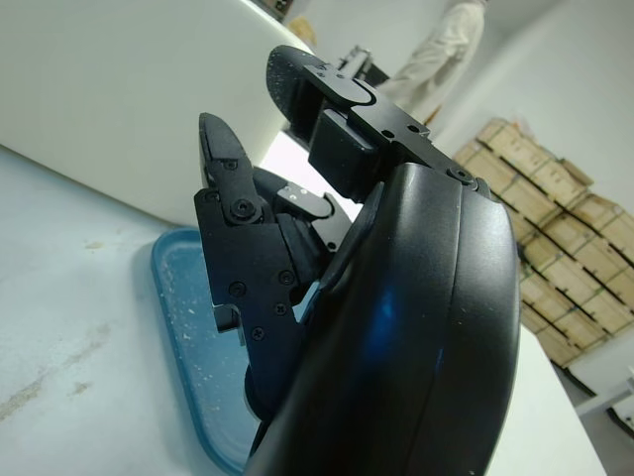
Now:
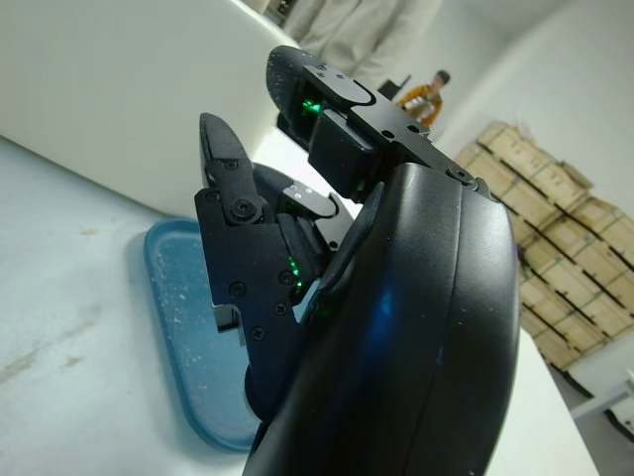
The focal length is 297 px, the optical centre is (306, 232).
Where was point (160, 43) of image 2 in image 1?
[167, 47]
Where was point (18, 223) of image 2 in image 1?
[19, 239]
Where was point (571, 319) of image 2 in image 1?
[571, 316]
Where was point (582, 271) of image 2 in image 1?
[583, 268]
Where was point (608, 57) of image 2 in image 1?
[608, 53]
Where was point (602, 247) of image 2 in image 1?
[602, 244]
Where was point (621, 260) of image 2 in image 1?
[621, 257]
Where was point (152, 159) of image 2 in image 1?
[157, 167]
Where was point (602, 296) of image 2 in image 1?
[603, 292]
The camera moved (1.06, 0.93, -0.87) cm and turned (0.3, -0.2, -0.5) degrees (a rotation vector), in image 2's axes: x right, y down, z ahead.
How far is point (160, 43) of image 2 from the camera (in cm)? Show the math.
Match in image 1: (167, 47)
Lens distortion: small
Without the rotation = (167, 47) rotated by (-0.3, 0.2, 0.5) degrees = (170, 48)
Disparity in x = 170 - 160 = 10 px
Pixels from centre = 170 - 306 = -136 px
Depth = (focal length · move right - pixels from centre · move ahead) / disparity = (297 · 1.06 - (-136) · (-0.87)) / 10 = (314.82 - 118.32) / 10 = 196.5 / 10 = 19.6 cm
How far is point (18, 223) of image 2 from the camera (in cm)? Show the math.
Match in image 1: (19, 239)
Lens distortion: small
Without the rotation = (19, 239) rotated by (-0.3, 0.2, 0.5) degrees = (21, 238)
Disparity in y = 238 - 223 = 15 px
Pixels from centre = 238 - 232 = 6 px
Depth = (focal length · move down - pixels from centre · move ahead) / disparity = (297 · 0.93 - 6 · (-0.87)) / 15 = (276.21 - (-5.22)) / 15 = 281.43 / 15 = 18.8 cm
